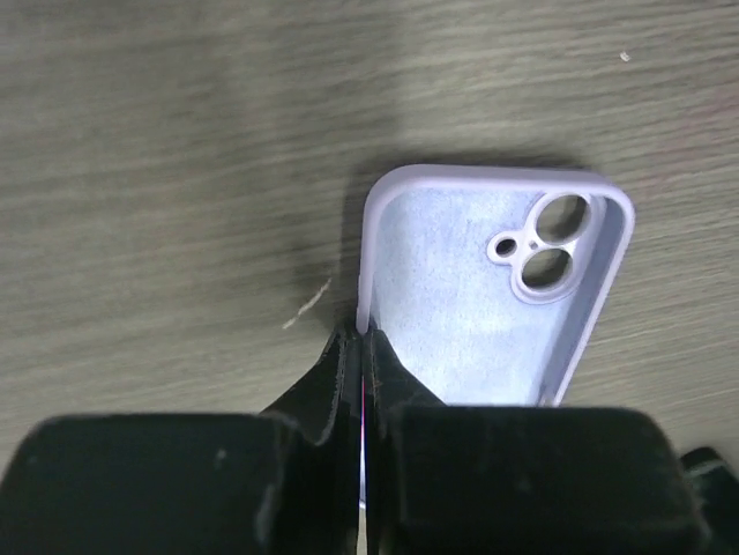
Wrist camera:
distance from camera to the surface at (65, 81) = 98 millimetres
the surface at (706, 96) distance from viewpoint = 126 millimetres
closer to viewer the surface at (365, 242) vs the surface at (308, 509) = the surface at (308, 509)
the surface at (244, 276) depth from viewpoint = 134 millimetres
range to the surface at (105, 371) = 145 millimetres
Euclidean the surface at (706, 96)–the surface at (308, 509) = 149 millimetres
